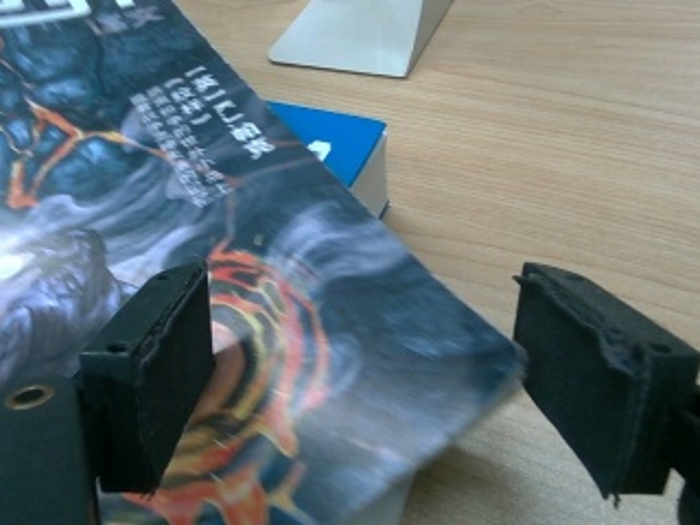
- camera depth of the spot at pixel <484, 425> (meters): 0.14
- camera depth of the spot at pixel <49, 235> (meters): 0.13
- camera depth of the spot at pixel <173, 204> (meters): 0.14
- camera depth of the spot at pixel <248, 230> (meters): 0.13
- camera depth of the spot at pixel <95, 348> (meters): 0.06
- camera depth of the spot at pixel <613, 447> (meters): 0.07
